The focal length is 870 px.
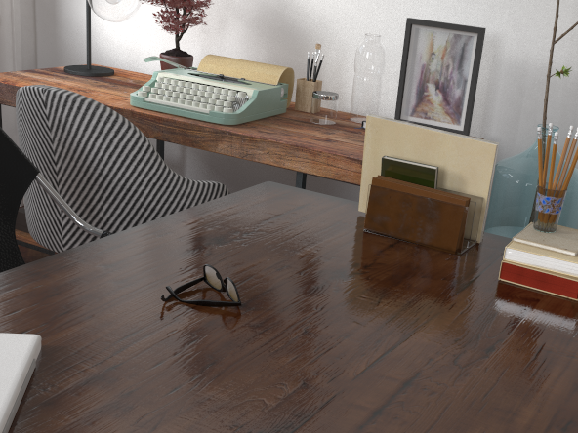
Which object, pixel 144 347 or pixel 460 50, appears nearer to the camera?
pixel 144 347

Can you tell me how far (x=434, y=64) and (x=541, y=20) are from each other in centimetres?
39

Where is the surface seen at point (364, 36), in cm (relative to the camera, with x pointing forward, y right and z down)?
(337, 29, -68)

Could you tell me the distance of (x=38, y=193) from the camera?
2.64m

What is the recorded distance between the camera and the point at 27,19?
417cm

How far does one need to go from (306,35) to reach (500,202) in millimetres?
1145

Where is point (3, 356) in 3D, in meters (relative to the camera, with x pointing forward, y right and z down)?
(1.18, -0.39, 0.19)

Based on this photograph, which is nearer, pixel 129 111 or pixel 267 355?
pixel 267 355

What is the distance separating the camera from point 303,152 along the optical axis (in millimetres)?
2700

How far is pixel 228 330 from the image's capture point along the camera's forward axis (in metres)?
1.36

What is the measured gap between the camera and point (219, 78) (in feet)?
10.6

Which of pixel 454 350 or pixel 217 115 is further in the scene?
pixel 217 115

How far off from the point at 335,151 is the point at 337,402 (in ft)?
5.13

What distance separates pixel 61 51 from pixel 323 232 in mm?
2673

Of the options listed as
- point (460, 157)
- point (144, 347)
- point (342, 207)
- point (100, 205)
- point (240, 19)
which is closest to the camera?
point (144, 347)

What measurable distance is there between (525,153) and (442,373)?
1700mm

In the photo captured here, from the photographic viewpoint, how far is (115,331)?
52.3 inches

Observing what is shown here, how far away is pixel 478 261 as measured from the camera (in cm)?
177

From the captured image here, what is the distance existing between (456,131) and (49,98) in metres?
1.39

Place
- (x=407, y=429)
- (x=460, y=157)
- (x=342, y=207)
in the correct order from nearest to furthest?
(x=407, y=429) < (x=460, y=157) < (x=342, y=207)

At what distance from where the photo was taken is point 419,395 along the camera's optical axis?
120cm

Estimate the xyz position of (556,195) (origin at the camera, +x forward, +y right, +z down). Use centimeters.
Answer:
(171, 53, -4)

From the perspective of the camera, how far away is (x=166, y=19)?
3425 mm
